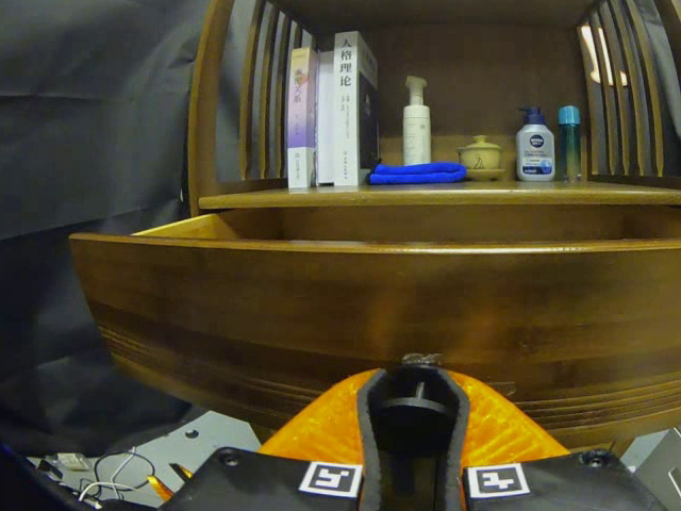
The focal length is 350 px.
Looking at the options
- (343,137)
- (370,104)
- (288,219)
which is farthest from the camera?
(370,104)

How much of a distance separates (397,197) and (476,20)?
522 mm

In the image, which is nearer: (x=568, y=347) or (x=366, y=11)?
(x=568, y=347)

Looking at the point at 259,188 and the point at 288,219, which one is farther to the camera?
the point at 259,188

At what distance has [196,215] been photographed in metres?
0.363

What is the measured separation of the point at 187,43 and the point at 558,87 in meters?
1.105

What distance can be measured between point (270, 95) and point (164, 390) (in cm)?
46.3

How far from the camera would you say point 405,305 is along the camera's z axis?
144mm

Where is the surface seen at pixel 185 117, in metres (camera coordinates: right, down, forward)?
(-0.499, -0.457, 0.915)

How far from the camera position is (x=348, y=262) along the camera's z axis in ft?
0.478

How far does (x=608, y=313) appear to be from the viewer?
11.9 centimetres

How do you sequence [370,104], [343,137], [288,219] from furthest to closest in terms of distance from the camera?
[370,104] → [343,137] → [288,219]

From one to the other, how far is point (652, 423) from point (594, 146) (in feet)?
1.781

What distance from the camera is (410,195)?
0.953ft

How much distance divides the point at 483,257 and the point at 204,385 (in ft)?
0.611

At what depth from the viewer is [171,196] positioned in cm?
90.2

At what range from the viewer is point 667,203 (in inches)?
8.18

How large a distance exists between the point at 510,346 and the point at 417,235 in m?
0.233

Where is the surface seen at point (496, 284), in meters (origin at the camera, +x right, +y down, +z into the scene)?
(0.062, 0.014, 0.131)

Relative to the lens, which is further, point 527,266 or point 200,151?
point 200,151

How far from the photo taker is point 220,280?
16.6 centimetres

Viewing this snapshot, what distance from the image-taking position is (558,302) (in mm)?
125

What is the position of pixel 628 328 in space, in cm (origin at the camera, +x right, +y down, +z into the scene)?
(12.9, 4.3, 11.8)
